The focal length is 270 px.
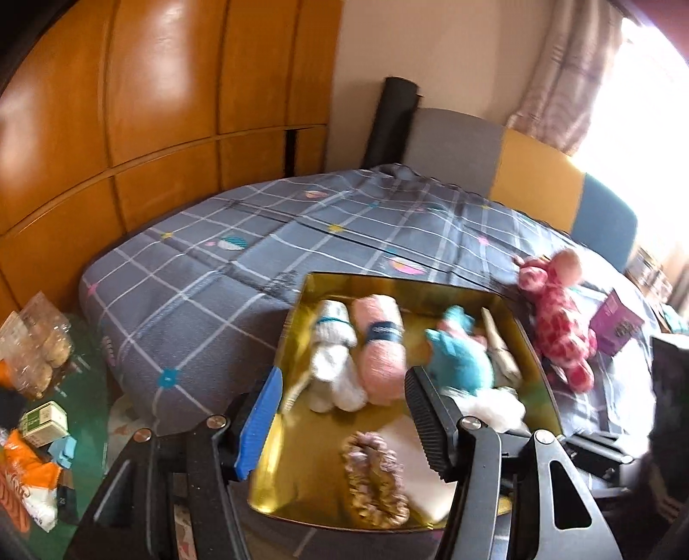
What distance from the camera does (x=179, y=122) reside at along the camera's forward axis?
20.54 inches

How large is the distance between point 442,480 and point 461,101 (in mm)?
1360

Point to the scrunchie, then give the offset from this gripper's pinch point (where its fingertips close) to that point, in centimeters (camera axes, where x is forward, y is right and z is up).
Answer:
(376, 481), offset (4.1, 2.7, -10.8)

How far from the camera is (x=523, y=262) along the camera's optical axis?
0.416 metres

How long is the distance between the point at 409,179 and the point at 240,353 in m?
0.879

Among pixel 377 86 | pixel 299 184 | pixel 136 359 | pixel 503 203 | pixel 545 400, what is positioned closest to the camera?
pixel 545 400

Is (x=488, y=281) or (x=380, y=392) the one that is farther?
(x=488, y=281)

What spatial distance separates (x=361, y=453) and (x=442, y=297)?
230 millimetres

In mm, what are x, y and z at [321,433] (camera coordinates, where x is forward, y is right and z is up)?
(221, -19, -122)

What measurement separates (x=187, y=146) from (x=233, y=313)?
24.96 inches

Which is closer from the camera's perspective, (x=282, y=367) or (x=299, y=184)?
(x=282, y=367)

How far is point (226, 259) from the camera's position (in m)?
0.416

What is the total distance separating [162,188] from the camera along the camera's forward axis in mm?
583

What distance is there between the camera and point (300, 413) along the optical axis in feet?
0.769

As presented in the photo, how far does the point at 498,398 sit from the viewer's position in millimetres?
177

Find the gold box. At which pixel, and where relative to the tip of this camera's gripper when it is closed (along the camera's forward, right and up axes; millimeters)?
(297, 319), offset (159, -49, 14)

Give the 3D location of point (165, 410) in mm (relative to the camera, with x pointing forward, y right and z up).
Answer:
(216, -187, -116)

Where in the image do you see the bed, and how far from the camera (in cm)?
(207, 284), 36.3 cm

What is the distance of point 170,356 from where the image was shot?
0.261 m

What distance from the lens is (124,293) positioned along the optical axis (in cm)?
32.8
